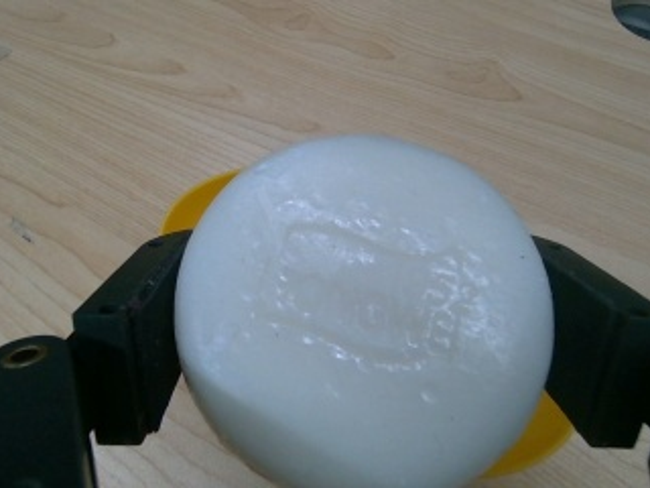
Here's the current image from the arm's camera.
- Give a pixel on a round white soap bar, and its distance along the optical axis in m. Return JSON.
- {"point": [366, 310], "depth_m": 0.069}
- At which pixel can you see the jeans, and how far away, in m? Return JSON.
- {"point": null, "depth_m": null}
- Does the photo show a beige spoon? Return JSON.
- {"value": false}
- I'd like the distance from the camera to point (147, 271). (Unit: m) Return JSON.
- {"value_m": 0.076}
